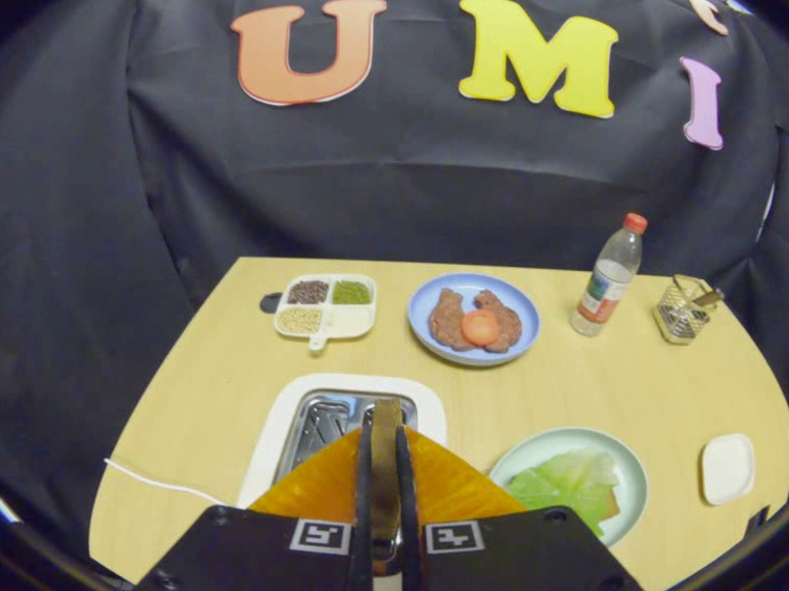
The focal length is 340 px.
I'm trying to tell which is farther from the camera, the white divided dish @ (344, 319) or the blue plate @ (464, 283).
blue plate
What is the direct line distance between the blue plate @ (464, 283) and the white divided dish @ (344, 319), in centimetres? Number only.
21.9
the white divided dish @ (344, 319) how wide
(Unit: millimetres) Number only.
155
